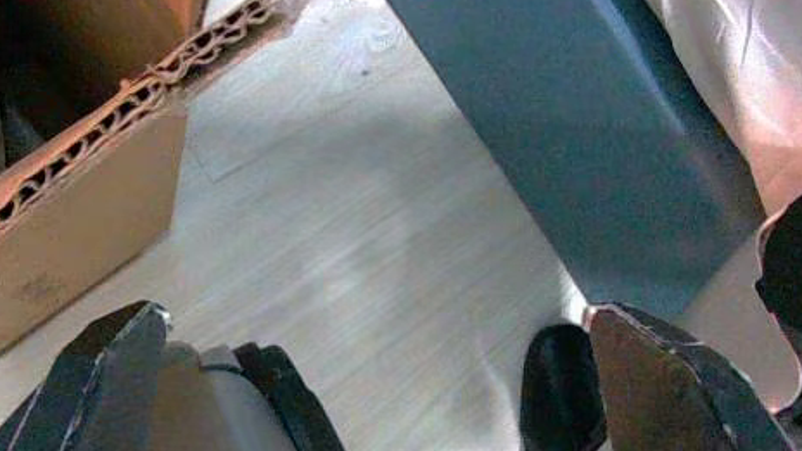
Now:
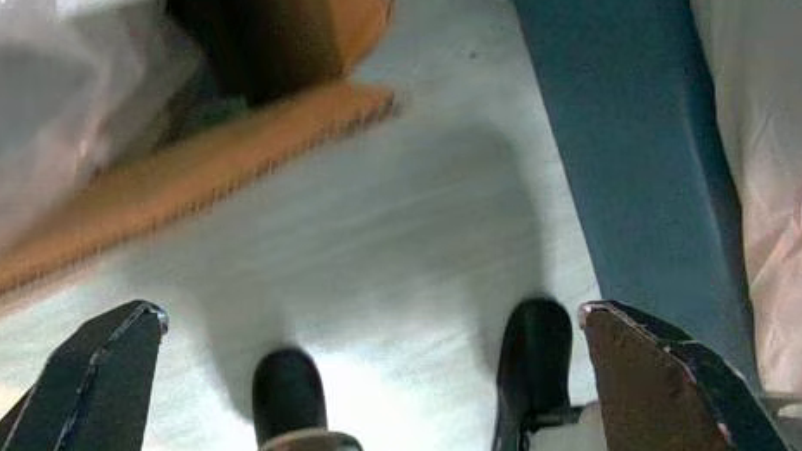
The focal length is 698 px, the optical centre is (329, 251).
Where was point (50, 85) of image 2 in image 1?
out of view
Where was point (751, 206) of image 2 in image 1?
[754, 133]
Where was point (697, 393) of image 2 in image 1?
on the gripper
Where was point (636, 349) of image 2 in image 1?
on the gripper
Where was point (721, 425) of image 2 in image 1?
on the gripper
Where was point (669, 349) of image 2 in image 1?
on the gripper
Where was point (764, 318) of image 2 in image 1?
out of view
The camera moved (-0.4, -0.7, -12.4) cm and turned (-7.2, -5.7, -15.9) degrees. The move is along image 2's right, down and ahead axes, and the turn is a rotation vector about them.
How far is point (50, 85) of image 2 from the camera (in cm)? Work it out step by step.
Same point in image 1: out of view, so can't triangulate
Depth by eye ≈ 26.5 cm
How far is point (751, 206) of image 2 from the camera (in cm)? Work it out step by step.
Same point in image 1: (754, 133)
Lens distortion: small
Corrected for the turn = (754, 133) rotated by (7.2, 5.7, 15.9) degrees = (896, 174)
Shift in x = 896 - 751 = 145 px
Pixels from centre = 896 - 329 = 567 px
Depth = (focal length · move right - pixels from centre · move ahead) / shift = (698 · (-0.4) - 567 · (-12.4)) / 145 = (-279.2 - (-7030.8)) / 145 = 6751.6 / 145 = 46.6 cm
